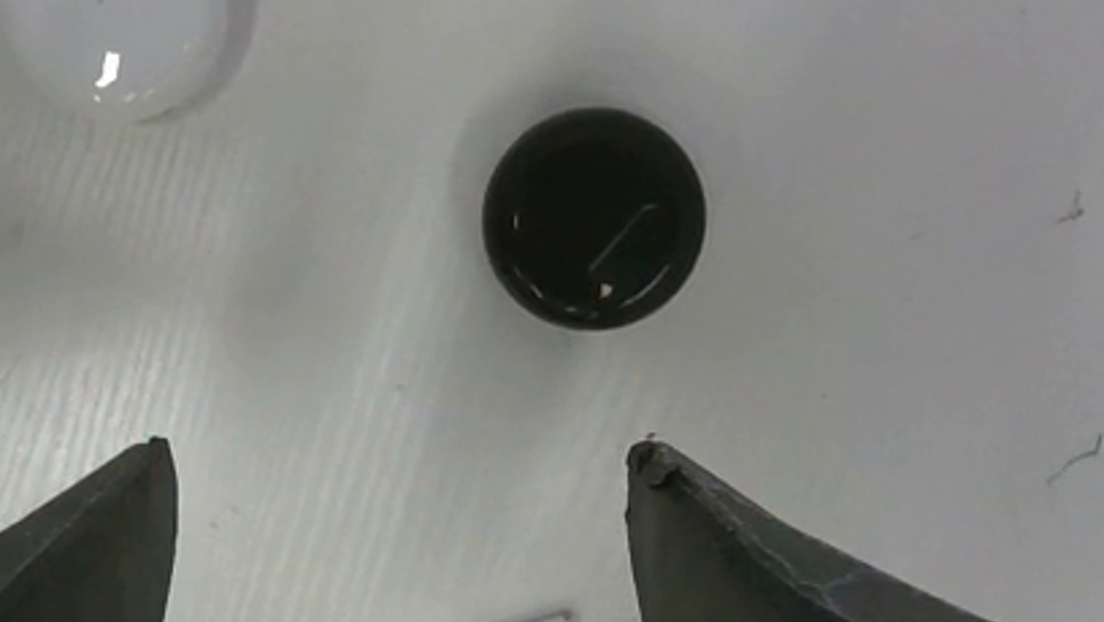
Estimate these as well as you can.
Question: Would a small pan to the right move the white round disc at pixel 117,1 closer to the edge of the picture?
a) no
b) yes
Answer: b)

Question: If a grasp were aimed at the exact centre of this view, on which side of the white round disc at pixel 117,1 would the gripper close, left or right?
a) left
b) right
Answer: b)

